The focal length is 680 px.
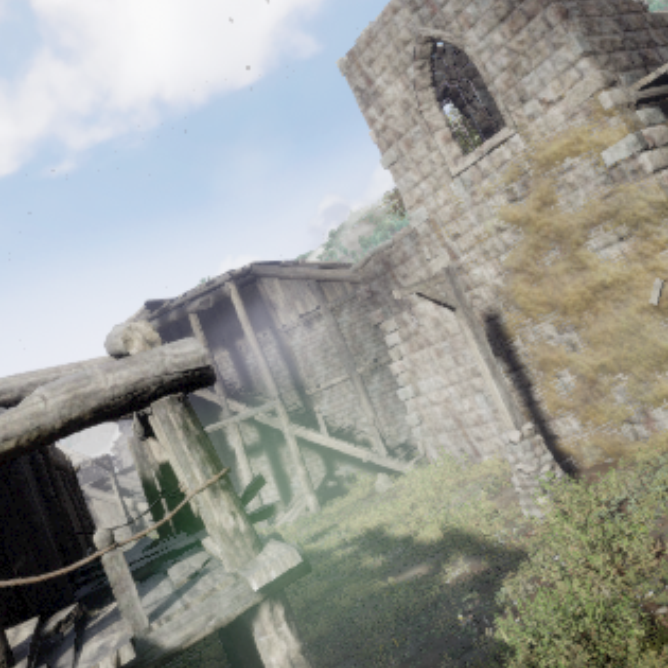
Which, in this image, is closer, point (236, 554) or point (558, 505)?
point (236, 554)

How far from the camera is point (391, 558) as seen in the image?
16.2m

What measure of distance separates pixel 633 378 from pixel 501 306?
10.4ft

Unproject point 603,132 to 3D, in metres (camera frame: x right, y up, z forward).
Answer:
(4.93, 3.80, 12.80)

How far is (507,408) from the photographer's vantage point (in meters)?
14.7

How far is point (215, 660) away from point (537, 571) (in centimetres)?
616

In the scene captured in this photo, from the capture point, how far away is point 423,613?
489 inches

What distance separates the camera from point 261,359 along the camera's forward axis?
2744 cm

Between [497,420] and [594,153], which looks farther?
[497,420]

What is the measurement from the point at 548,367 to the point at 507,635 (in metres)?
7.19

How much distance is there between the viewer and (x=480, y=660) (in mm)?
9471

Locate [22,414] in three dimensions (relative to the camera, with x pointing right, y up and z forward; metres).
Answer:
(-3.10, -0.78, 6.58)

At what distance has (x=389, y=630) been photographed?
11792mm

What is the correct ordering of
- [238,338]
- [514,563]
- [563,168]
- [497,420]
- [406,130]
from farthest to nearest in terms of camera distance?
[238,338]
[497,420]
[406,130]
[563,168]
[514,563]

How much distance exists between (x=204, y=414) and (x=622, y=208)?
21.6 meters

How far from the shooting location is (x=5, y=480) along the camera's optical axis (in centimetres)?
828

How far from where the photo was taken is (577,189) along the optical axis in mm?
13630

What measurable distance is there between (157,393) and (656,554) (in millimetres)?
7624

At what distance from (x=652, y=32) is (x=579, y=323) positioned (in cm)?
613

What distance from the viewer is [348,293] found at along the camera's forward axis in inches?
1109

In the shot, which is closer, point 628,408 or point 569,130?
point 569,130

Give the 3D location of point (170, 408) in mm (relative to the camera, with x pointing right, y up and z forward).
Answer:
(-1718, -737, 7055)

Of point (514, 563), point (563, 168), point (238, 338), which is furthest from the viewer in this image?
point (238, 338)
